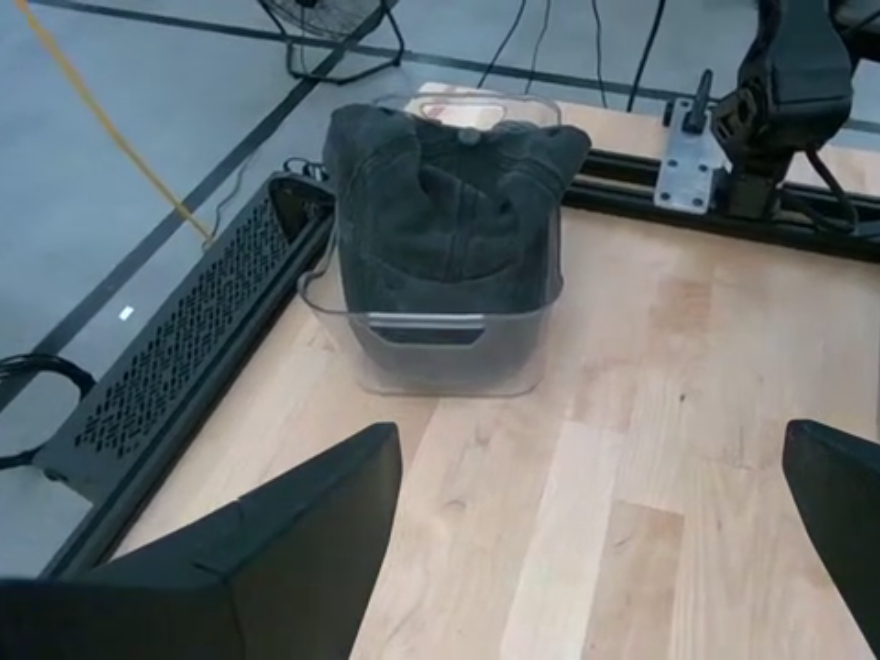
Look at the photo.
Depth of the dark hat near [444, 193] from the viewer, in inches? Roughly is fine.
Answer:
around 16 in
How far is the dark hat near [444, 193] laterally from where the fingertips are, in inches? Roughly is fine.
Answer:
left: 3 in
